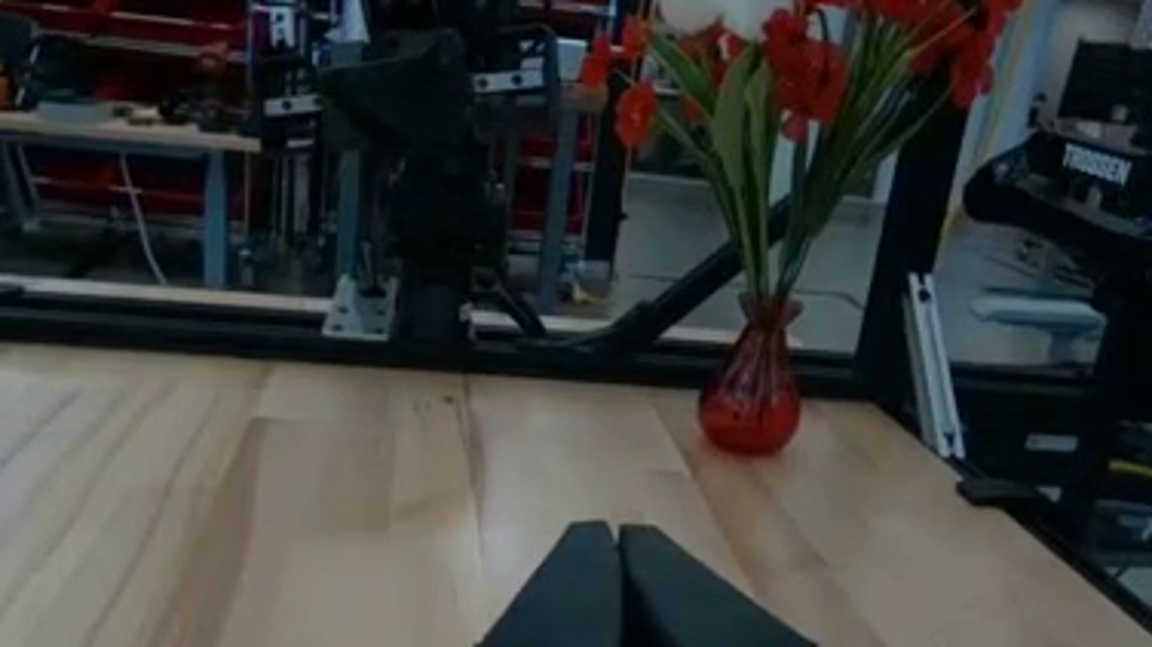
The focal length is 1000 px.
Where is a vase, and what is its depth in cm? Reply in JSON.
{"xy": [746, 394], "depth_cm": 66.3}
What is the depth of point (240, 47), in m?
3.472
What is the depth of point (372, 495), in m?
0.545
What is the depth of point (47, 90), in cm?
292.9
